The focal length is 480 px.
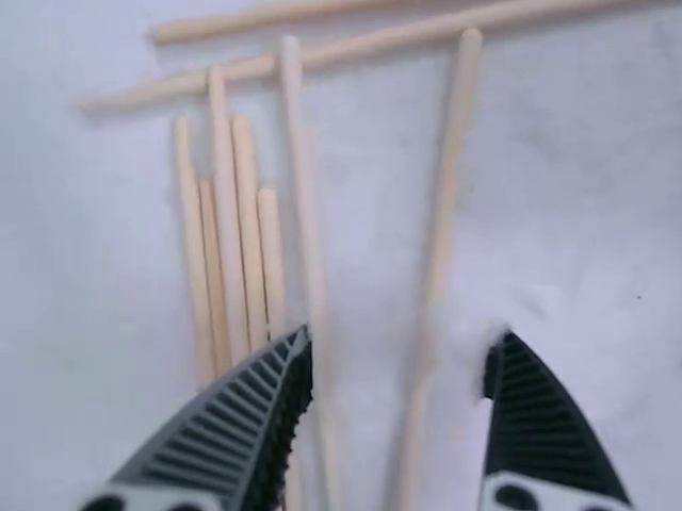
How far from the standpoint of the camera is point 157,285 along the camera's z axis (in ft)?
0.479

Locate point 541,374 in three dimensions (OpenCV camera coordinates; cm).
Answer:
(4.4, 2.6, 10.6)

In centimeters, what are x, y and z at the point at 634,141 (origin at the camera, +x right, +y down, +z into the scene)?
(7.6, -3.0, 12.5)

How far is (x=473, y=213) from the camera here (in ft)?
0.436

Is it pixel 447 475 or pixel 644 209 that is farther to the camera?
pixel 447 475

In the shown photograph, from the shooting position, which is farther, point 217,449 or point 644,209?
point 644,209

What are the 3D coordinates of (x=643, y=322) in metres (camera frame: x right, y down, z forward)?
(0.084, 0.018, 0.135)

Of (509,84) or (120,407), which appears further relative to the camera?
(120,407)

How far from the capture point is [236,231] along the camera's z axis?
0.139 metres

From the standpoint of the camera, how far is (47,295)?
0.492ft

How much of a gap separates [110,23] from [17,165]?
0.164 feet

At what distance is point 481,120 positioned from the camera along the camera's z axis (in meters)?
0.127

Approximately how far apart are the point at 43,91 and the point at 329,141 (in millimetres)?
83

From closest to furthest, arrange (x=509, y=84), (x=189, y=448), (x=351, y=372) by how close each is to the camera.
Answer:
(x=189, y=448)
(x=509, y=84)
(x=351, y=372)

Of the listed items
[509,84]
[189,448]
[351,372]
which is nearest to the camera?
[189,448]

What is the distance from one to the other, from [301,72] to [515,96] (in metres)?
0.056

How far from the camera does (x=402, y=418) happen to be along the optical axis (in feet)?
0.488

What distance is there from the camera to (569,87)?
12.4cm

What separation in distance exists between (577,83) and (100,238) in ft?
0.457

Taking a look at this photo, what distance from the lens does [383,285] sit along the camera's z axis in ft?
0.458

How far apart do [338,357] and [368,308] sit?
0.018 meters

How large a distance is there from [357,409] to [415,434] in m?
0.020

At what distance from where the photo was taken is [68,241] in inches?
5.73
